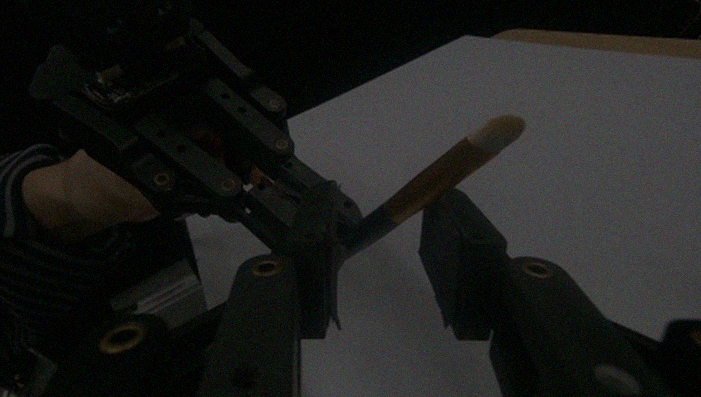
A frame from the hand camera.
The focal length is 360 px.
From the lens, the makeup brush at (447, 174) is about 67 millimetres away.
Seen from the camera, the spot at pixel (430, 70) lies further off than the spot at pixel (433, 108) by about 91 millimetres.
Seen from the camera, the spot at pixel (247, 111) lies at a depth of 144 millimetres.
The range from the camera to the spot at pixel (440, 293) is 86 millimetres.
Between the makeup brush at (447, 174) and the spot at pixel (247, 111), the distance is 102 millimetres.
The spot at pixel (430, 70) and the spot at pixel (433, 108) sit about 120 millimetres from each other.
